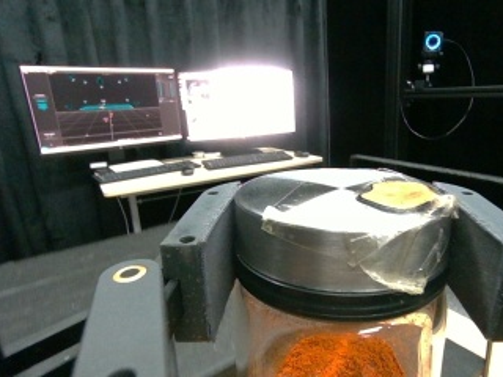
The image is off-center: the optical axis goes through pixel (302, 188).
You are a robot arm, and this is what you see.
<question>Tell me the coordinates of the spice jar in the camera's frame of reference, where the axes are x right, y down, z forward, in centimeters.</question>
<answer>(0.8, 0.8, 7.1)</answer>
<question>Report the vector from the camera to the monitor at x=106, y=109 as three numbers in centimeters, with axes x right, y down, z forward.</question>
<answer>(-90.8, -37.0, 157.2)</answer>
